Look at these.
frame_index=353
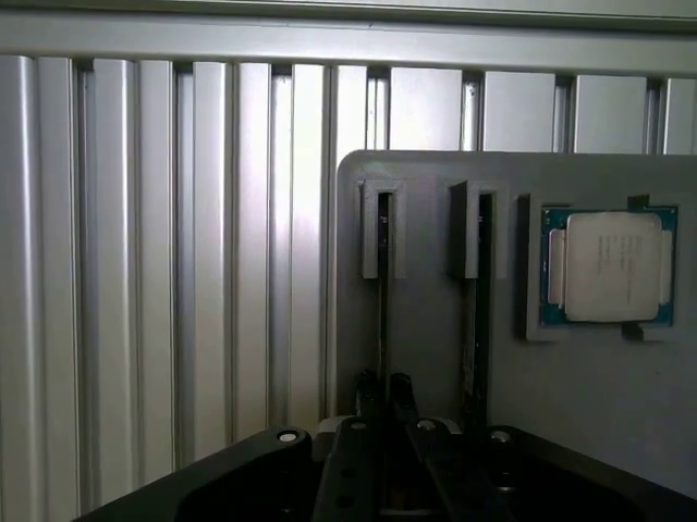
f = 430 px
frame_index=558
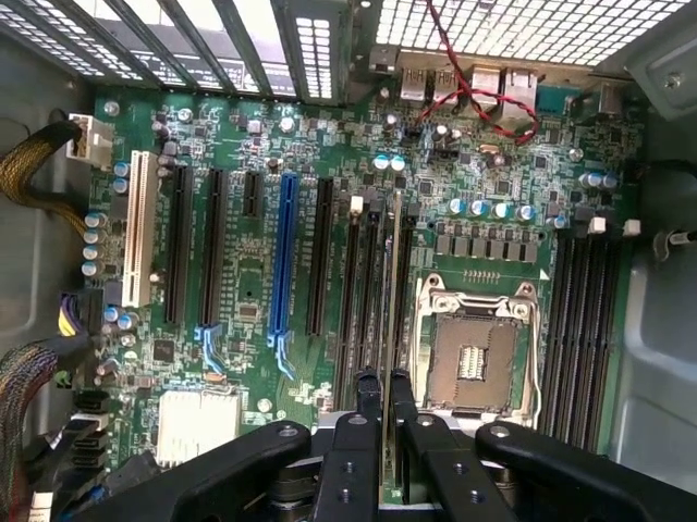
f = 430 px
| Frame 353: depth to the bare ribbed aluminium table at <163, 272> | 17.6cm. |
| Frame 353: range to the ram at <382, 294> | 16.1cm. |
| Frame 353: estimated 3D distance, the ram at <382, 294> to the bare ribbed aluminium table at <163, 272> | 9.1cm. |
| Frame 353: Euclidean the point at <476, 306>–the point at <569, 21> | 12.5cm. |
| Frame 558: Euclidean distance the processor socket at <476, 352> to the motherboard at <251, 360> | 13.4cm. |
